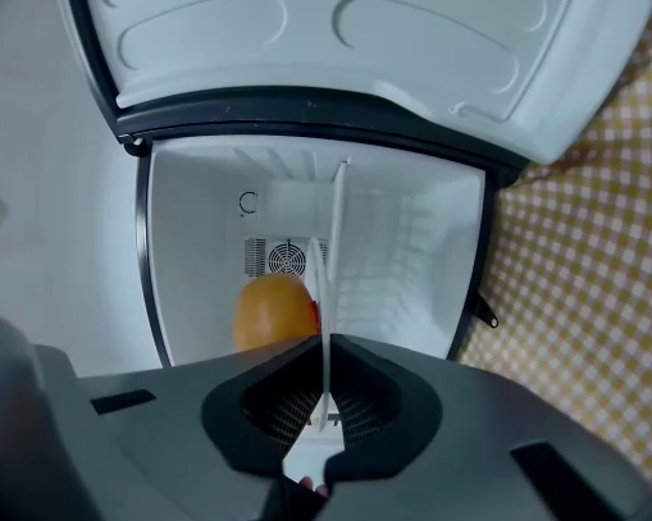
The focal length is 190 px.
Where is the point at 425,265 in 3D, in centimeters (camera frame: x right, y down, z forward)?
(17.6, 1.1, 31.9)

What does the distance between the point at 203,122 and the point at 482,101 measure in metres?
0.236

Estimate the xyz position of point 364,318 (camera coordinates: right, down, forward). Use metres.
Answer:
(0.092, 0.140, 0.457)

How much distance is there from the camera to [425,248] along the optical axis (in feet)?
1.045

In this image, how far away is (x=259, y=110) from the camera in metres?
0.125

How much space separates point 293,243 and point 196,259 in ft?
0.629

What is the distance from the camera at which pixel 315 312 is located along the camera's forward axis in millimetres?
138

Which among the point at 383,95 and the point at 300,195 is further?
the point at 300,195

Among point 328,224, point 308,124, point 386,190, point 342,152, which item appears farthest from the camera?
point 328,224

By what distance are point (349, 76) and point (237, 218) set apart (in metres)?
0.362

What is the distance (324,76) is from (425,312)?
1.150ft

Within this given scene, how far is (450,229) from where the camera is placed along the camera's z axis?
252 mm

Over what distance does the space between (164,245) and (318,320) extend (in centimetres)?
23.8

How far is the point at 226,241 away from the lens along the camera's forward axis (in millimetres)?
399

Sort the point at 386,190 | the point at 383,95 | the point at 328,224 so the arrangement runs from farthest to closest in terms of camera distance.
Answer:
the point at 328,224 → the point at 386,190 → the point at 383,95

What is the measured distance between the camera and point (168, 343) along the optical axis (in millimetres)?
236

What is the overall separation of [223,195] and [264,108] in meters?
0.280

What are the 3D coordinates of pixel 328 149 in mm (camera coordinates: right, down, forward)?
(2, -114, 180)

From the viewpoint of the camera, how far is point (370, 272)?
16.73 inches

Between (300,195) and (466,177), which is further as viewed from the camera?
(300,195)

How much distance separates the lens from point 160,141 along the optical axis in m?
0.166

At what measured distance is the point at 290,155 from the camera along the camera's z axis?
20.5cm

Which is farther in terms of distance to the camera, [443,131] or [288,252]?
[288,252]
